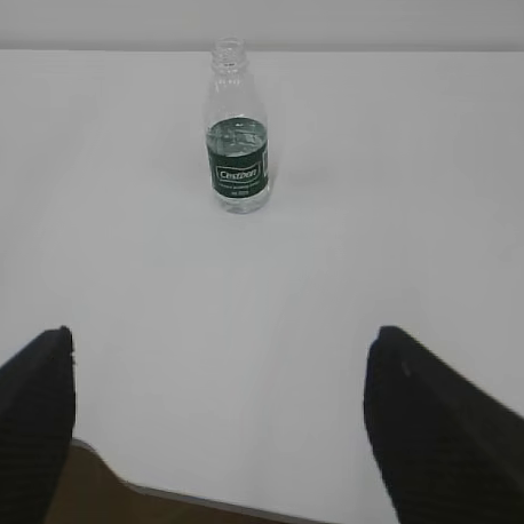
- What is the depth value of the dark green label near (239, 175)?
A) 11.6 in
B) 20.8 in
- B)
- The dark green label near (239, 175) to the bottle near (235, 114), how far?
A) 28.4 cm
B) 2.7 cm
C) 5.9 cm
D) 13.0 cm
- C)
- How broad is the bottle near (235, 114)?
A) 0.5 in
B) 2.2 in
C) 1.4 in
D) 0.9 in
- B)
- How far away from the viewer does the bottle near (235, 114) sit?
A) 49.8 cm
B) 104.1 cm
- A)
